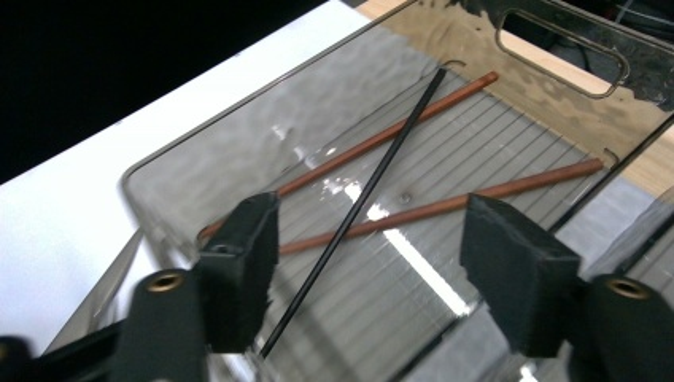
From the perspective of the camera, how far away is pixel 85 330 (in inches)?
8.25

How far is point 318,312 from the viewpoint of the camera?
0.202 metres

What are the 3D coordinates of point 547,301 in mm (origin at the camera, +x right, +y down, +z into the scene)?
(42, 22, 69)

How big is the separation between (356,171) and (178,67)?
0.228 metres

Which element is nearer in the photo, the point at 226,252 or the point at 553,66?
the point at 226,252

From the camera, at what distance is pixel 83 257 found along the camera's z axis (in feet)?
0.800

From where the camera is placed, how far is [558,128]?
0.243 metres

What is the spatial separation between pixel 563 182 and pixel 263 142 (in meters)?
0.196

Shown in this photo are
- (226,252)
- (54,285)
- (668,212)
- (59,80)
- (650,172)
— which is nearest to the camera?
(226,252)

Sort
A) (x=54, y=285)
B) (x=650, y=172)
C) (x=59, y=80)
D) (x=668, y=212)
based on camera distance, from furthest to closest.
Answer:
(x=59, y=80) > (x=54, y=285) > (x=650, y=172) > (x=668, y=212)

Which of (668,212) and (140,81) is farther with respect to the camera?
(140,81)

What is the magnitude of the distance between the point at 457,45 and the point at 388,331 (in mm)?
229

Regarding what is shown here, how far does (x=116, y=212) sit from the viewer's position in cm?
26.0

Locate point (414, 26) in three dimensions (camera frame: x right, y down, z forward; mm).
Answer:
(54, -115, 240)

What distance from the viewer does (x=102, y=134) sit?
12.08 inches

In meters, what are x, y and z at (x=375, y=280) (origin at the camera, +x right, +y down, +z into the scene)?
(0.023, 0.054, 0.206)

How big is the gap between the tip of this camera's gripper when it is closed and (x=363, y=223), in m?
0.113

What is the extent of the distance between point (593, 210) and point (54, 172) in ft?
1.328

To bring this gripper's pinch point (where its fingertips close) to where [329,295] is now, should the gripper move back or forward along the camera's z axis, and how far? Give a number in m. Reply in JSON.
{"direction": "forward", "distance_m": 0.093}

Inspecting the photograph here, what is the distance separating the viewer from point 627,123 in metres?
0.208

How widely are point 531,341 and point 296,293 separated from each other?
155 millimetres

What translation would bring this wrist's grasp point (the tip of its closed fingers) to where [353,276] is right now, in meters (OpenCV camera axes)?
(0.001, 0.045, 0.097)

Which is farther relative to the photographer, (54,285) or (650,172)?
(54,285)

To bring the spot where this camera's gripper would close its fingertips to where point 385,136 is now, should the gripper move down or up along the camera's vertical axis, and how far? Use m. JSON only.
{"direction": "up", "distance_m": 0.046}

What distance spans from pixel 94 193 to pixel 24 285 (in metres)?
0.076

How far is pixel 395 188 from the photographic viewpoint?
236mm

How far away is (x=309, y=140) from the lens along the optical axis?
25.0 cm
